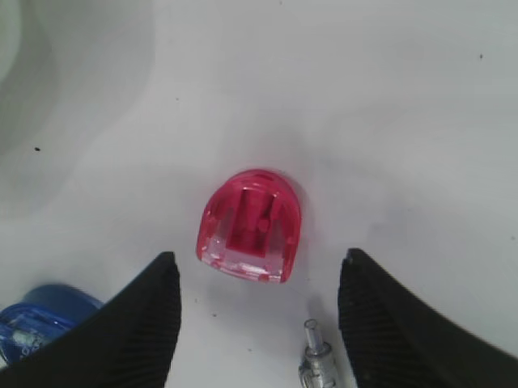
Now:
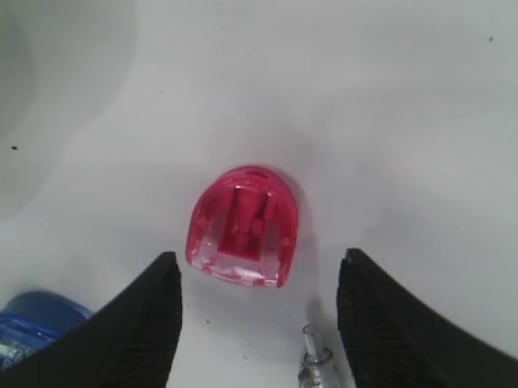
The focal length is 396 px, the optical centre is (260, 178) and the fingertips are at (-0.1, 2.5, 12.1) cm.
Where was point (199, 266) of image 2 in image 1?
[208, 261]
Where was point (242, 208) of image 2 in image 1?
[249, 208]
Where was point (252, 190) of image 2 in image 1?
[259, 191]
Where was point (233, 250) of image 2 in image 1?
[240, 247]
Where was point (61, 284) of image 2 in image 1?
[76, 277]
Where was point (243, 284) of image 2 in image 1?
[249, 278]
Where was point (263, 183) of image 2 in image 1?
[269, 185]
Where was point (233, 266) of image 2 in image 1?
[240, 262]
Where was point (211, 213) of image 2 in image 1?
[220, 213]
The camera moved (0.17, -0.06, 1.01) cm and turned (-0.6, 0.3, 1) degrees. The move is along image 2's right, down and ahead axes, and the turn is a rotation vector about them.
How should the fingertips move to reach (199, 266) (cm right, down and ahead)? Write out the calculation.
Match in image 1: (208, 261)
Lens distortion: small
With the camera's turn undone = (208, 261) rotated by (0.6, -0.3, -1) degrees = (207, 258)
Shift in x = 207 - 199 = 8 px, too small to triangulate
Estimated depth ≈ 13.9 cm
Right of the camera = (x - centre x) * depth / focal length = (199 - 260) * 13.9 / 396 = -2.1 cm
Down from the camera = (y - centre y) * depth / focal length = (266 - 178) * 13.9 / 396 = 3.1 cm
From the fingertips = (right, down, depth) - fingertips = (-2.1, 3.1, 13.9) - (-0.1, 2.5, 12.1) = (-2.0, 0.6, 1.8) cm
Between the fingers? maybe
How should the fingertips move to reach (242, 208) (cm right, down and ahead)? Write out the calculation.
Match in image 1: (249, 208)
Lens distortion: small
With the camera's turn undone = (249, 208) rotated by (0.6, -0.3, -1) degrees = (247, 204)
Shift in x = 247 - 242 = 5 px, too small to triangulate
Estimated depth ≈ 13.2 cm
Right of the camera = (x - centre x) * depth / focal length = (242 - 260) * 13.2 / 396 = -0.6 cm
Down from the camera = (y - centre y) * depth / focal length = (208 - 178) * 13.2 / 396 = 1.0 cm
From the fingertips = (right, down, depth) - fingertips = (-0.6, 1.0, 13.2) - (-0.1, 2.5, 12.1) = (-0.5, -1.5, 1.1) cm
Between the fingers? no
